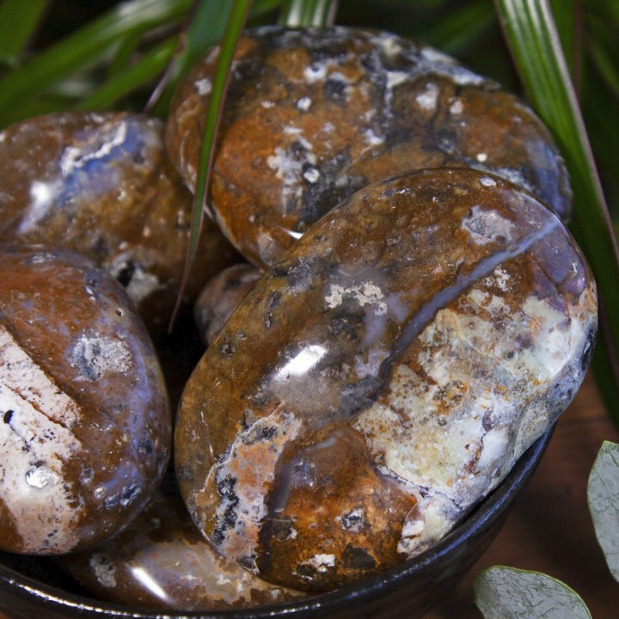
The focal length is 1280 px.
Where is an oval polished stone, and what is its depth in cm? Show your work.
Position in the image: (384, 378)
Edge pixels: (216, 543), (549, 213)
Apparent span = √((549 − 216)² + (543 − 213)²) = 469 px
Physical span ≈ 6.7 cm
Depth = focal length × physical span / apparent span = 1280 × 6.7 / 469 = 18.3 cm
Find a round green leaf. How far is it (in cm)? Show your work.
Position in the image: (606, 503)
Edge pixels: (604, 441), (615, 579)
Apparent span = √((615 − 604)² + (579 − 441)²) = 138 px
Physical span ≈ 2.1 cm
Depth = focal length × physical span / apparent span = 1280 × 2.1 / 138 = 19.5 cm
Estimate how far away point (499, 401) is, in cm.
18.2
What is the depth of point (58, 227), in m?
0.22
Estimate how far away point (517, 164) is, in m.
0.21
